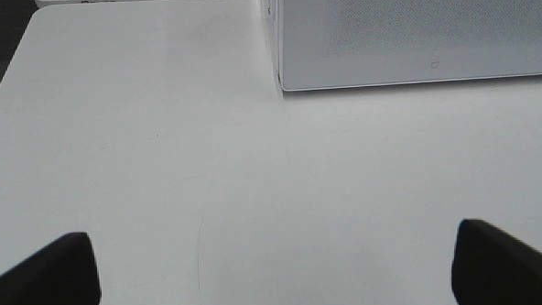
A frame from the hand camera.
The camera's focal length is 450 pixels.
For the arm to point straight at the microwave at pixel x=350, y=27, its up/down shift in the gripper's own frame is two inches up.
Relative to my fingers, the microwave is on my right.
